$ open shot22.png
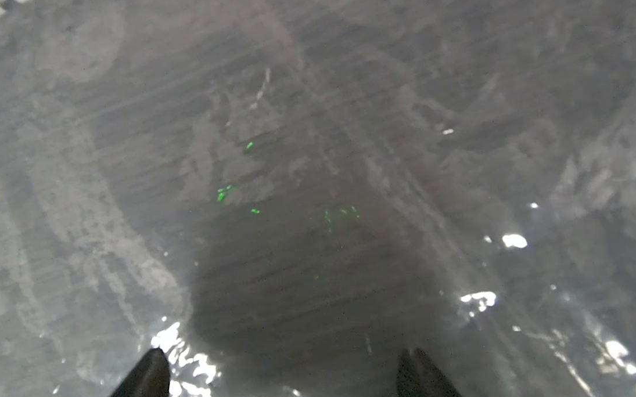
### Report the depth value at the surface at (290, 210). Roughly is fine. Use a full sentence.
The estimated depth of the surface at (290, 210) from the camera is 10 centimeters.

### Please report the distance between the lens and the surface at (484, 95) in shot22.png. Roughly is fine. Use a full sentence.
Relative to the camera, the surface at (484, 95) in shot22.png sits at a depth of 9 centimeters.

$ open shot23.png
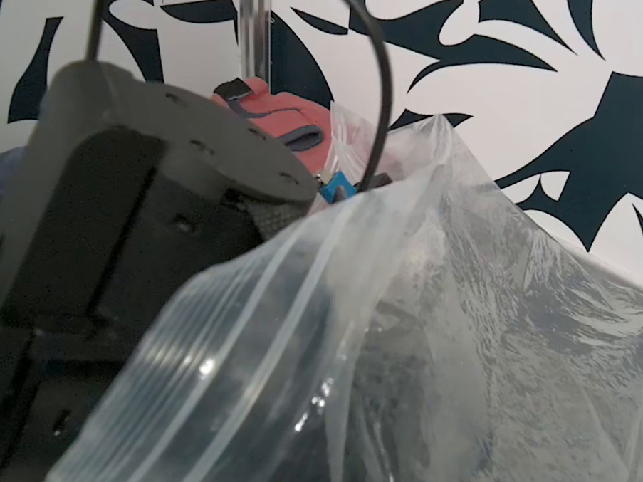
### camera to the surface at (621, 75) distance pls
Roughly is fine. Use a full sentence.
The range from the camera to the surface at (621, 75) is 42 centimeters.

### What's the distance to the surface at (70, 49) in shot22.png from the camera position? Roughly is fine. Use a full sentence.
The surface at (70, 49) in shot22.png has a depth from the camera of 11 centimeters.

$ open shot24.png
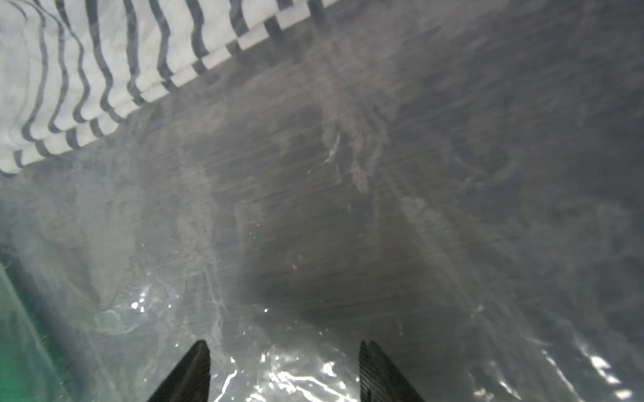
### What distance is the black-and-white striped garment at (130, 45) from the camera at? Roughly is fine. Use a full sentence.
The camera is separated from the black-and-white striped garment at (130, 45) by 12 centimeters.

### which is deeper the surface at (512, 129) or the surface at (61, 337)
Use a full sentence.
Of the surface at (512, 129) and the surface at (61, 337), the one farther from the camera is the surface at (61, 337).

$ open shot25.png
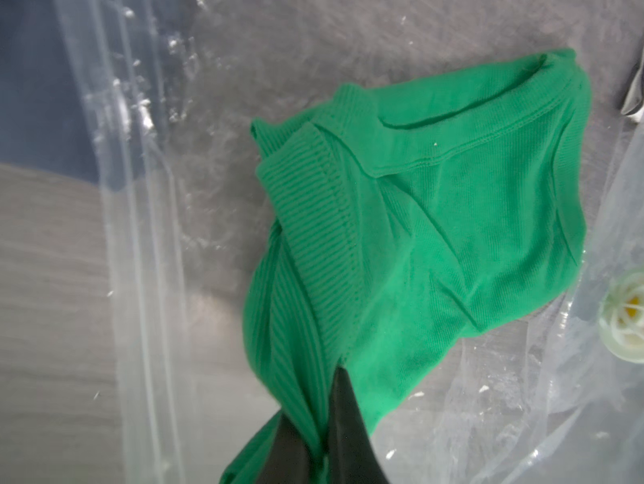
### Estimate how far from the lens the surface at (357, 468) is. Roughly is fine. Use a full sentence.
The depth at the surface at (357, 468) is 6 centimeters.

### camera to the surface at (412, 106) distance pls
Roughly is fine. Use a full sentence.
The z-distance from the camera to the surface at (412, 106) is 16 centimeters.

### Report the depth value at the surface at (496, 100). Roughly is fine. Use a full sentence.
The surface at (496, 100) sits 18 centimeters from the camera.

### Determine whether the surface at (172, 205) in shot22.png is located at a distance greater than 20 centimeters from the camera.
No.

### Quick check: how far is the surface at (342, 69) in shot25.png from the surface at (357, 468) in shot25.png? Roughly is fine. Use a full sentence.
The distance separating the surface at (342, 69) in shot25.png and the surface at (357, 468) in shot25.png is roughly 17 centimeters.

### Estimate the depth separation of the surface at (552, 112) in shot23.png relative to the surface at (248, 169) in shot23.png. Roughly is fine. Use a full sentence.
The depth of the surface at (552, 112) in shot23.png exceeds that of the surface at (248, 169) in shot23.png by 35 centimeters.

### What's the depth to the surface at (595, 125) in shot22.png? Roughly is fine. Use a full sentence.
The surface at (595, 125) in shot22.png has a depth from the camera of 9 centimeters.

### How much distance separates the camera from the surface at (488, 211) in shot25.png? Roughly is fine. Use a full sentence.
The camera is separated from the surface at (488, 211) in shot25.png by 19 centimeters.

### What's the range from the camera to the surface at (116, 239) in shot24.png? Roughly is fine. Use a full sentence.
The distance between the lens and the surface at (116, 239) in shot24.png is 13 centimeters.

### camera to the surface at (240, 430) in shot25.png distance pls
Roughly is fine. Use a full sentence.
Looking through the camera, the surface at (240, 430) in shot25.png is about 20 centimeters away.

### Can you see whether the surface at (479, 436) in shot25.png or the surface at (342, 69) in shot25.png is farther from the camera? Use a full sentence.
Of the surface at (479, 436) in shot25.png and the surface at (342, 69) in shot25.png, the more remote from the camera is the surface at (479, 436) in shot25.png.

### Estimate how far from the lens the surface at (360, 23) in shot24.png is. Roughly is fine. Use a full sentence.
The distance between the lens and the surface at (360, 23) in shot24.png is 10 centimeters.

